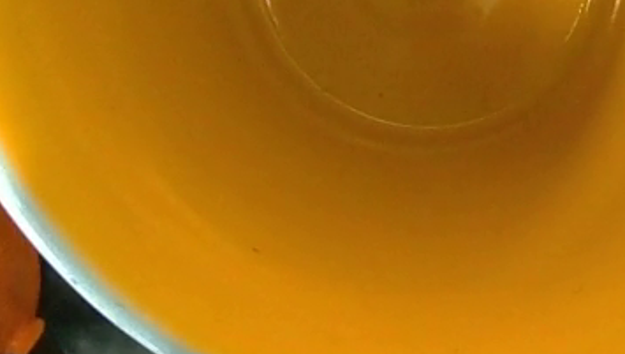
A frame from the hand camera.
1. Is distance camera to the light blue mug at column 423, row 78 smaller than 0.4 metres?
Yes
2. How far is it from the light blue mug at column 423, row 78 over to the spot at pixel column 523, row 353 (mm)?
96 millimetres
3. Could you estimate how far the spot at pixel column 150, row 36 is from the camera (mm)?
111 millimetres
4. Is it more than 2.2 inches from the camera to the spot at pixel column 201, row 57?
Yes
